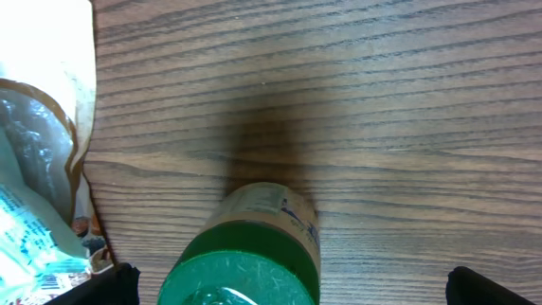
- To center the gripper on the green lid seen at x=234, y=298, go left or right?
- left
